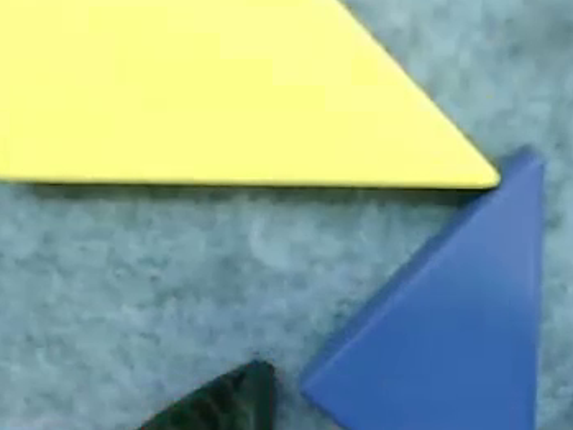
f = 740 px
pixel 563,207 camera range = 10.8 centimeters
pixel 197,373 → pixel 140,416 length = 1.2 centimeters
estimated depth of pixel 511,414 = 10.8 centimeters
